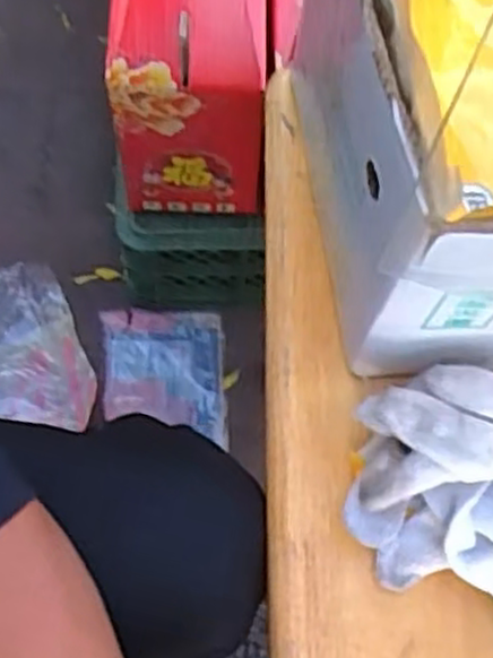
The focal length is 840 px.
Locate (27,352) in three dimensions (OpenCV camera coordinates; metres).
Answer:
(-0.275, 0.029, 1.049)

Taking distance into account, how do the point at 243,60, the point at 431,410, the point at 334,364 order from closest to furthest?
1. the point at 431,410
2. the point at 334,364
3. the point at 243,60

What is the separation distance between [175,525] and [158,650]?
0.07m

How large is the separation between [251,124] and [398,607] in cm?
45.8

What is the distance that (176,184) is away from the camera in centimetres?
87.3

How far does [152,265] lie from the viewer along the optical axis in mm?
1002

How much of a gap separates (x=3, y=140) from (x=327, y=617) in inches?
36.16

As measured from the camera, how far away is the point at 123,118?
29.86 inches

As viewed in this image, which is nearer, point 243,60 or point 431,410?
point 431,410

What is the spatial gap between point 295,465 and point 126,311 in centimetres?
64.0

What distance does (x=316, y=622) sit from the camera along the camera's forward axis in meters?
0.47

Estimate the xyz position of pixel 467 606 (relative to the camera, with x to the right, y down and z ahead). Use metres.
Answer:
(0.120, 0.150, 0.468)

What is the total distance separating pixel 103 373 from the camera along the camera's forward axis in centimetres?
106.4

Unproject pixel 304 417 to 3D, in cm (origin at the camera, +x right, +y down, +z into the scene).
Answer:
(3.4, 5.2, 49.6)

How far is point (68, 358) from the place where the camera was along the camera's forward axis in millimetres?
1049

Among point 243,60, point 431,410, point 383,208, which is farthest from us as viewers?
point 243,60

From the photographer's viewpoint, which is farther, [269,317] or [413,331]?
[269,317]

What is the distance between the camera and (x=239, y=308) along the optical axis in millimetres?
1084

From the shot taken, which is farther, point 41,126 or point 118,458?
point 41,126

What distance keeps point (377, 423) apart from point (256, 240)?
520 millimetres

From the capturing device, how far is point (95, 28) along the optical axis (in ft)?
4.13

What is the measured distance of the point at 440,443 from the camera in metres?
0.41

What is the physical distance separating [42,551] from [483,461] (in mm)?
221
